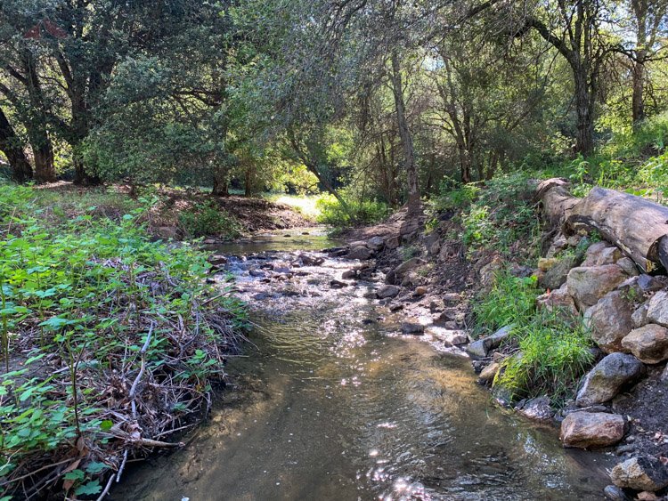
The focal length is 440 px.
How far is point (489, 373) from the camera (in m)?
4.53
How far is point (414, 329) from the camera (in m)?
6.03
